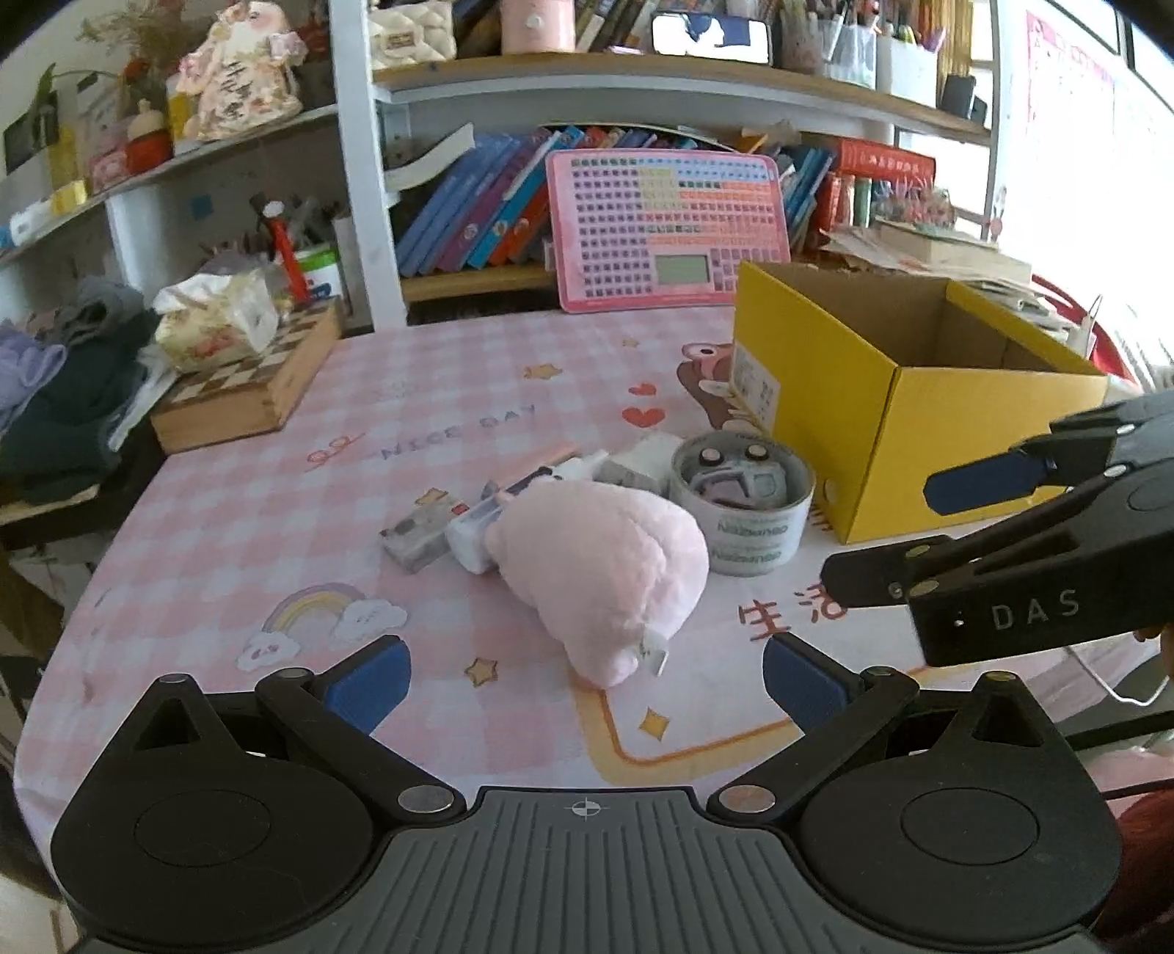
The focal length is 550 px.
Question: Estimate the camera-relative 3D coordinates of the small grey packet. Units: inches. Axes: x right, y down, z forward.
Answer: (-3.9, 0.7, 12.0)

